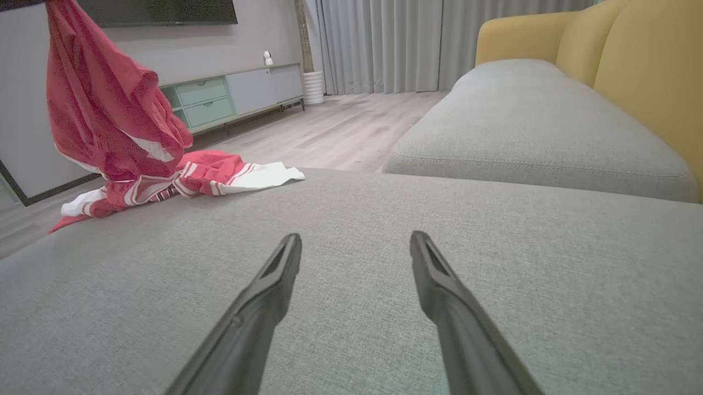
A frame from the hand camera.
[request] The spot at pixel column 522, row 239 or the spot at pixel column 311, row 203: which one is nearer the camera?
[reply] the spot at pixel column 522, row 239
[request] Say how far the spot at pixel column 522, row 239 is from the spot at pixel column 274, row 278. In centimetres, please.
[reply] around 22.3 centimeters
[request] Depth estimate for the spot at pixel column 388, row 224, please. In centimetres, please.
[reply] around 27.2 centimeters
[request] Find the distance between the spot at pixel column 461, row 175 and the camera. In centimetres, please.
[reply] around 54.2 centimeters
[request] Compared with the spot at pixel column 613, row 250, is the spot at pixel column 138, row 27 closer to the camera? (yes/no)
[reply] no
